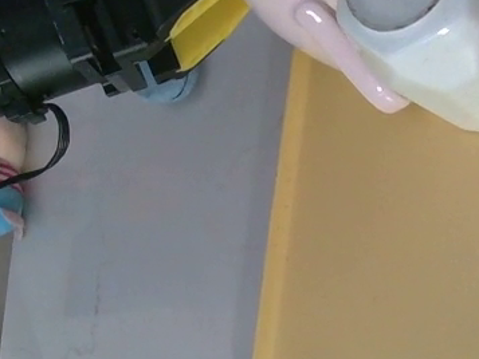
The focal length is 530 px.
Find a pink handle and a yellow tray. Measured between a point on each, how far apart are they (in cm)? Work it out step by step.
Pink handle: pixel (315, 18), depth ≈ 24.7 cm
Yellow tray: pixel (447, 261), depth ≈ 29.1 cm
Difference across the image ≈ 13.8 cm
Depth difference = 29.1 - 24.7 = 4.4 cm
Distance = √(difference across the image² + depth difference²) = √(13.8² + 4.4²) = 14.5 cm
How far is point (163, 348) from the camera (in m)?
0.45
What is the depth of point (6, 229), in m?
0.58
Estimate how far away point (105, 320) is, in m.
0.50
